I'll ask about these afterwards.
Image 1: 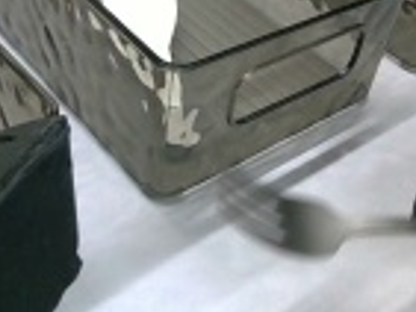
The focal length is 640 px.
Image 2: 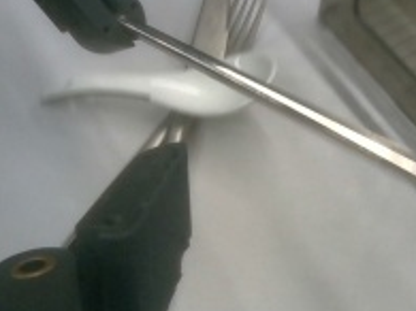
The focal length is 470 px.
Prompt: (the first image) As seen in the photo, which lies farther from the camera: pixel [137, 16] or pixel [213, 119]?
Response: Pixel [137, 16] is deeper.

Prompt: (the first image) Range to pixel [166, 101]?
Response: It's about 0.246m away.

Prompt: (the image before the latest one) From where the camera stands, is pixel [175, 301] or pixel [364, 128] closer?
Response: Looks like pixel [175, 301].

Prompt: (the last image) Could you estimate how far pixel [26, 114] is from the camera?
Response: 0.272m or so.

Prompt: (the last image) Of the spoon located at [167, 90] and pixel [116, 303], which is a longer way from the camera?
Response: Probably the spoon located at [167, 90].

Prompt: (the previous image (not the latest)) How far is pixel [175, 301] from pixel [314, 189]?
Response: My estimate is 0.089m.

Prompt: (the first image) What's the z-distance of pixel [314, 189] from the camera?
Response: Approximately 0.304m.

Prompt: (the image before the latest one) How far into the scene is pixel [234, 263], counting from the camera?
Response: Roughly 0.270m from the viewpoint.

